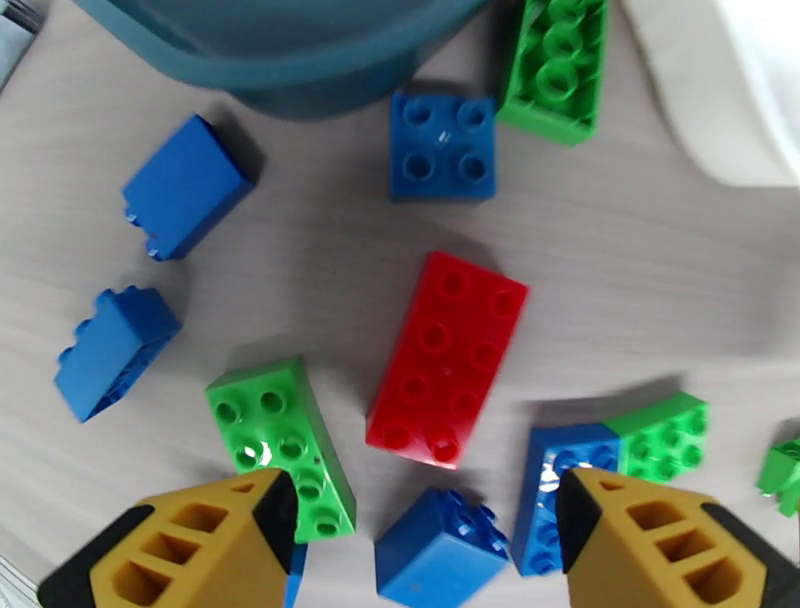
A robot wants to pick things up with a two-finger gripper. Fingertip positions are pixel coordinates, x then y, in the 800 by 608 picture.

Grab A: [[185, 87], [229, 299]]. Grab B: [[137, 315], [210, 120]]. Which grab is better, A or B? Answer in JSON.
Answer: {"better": "A", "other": "blocked"}

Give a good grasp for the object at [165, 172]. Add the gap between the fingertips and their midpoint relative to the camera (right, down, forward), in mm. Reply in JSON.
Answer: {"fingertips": [[152, 142], [231, 252]], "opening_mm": 53, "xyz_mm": [-75, -34, 124]}

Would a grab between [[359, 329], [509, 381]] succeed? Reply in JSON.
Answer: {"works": true}

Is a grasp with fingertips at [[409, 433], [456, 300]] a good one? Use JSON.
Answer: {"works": false, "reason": "too_narrow"}

